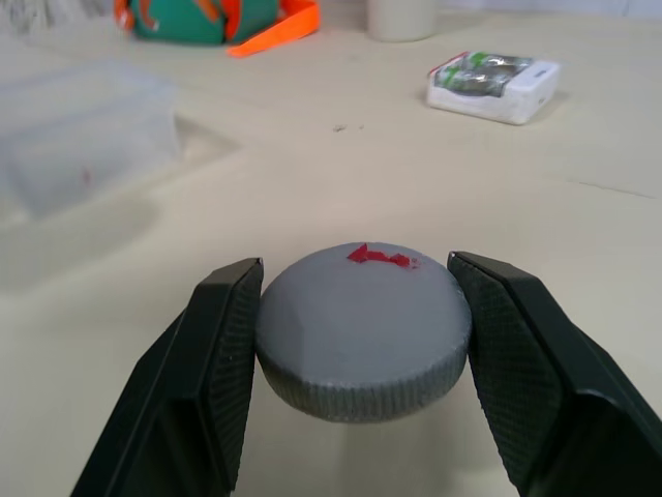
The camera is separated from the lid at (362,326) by 3.2in.
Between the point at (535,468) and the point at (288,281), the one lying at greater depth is the point at (288,281).
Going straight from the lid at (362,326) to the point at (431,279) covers 0.9in.
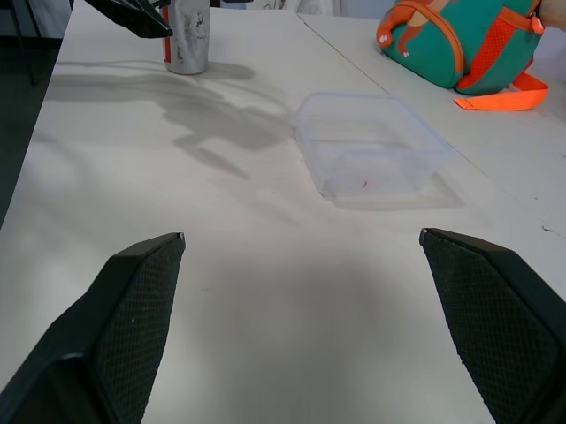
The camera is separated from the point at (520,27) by 17.9in.
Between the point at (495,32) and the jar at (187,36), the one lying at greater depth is the point at (495,32).
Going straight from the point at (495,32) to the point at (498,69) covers 2.0in.
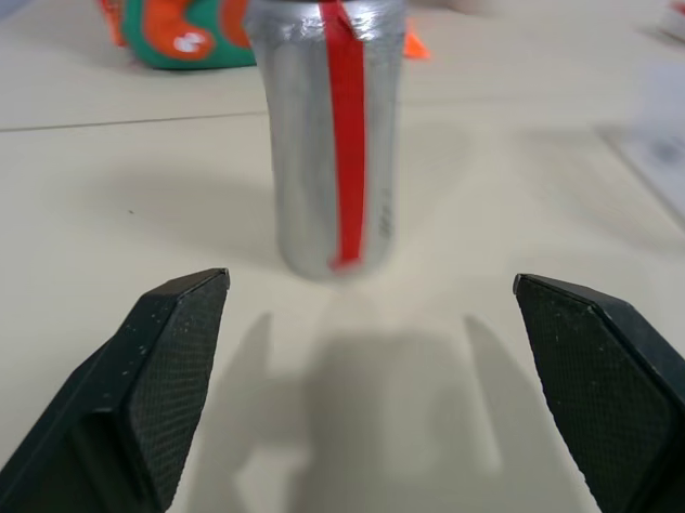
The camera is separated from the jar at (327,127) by 5.4in.
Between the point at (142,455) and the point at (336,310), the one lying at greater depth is the point at (336,310).
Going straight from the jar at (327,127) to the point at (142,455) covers 4.2in.
